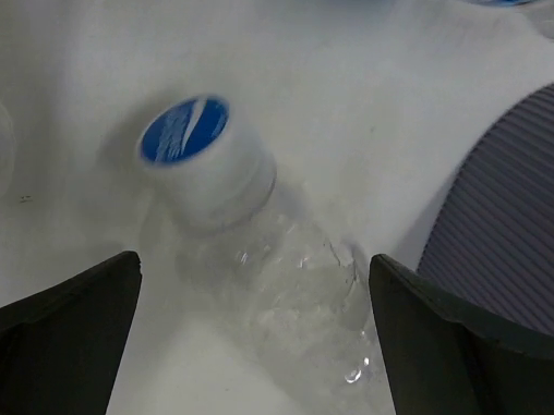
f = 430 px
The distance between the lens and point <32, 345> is 82mm.
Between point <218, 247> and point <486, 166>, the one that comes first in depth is point <218, 247>.
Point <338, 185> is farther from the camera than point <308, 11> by 57mm.
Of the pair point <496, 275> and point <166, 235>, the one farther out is point <496, 275>.
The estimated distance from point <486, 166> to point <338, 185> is 84mm.
